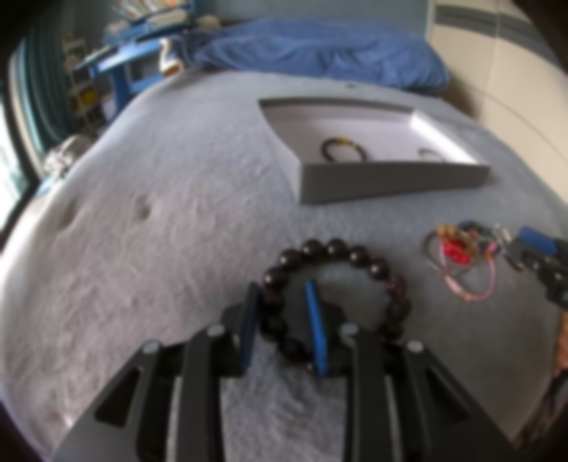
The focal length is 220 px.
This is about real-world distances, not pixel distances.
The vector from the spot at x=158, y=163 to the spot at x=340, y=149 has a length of 21 centimetres.
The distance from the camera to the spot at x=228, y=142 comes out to 24 centimetres.
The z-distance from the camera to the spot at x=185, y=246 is 14 centimetres.
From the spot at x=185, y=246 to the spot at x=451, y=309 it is 19 centimetres.
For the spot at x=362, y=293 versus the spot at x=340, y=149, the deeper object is the spot at x=340, y=149.
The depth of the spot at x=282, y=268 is 12 centimetres.
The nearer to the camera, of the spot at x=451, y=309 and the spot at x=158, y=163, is the spot at x=451, y=309.
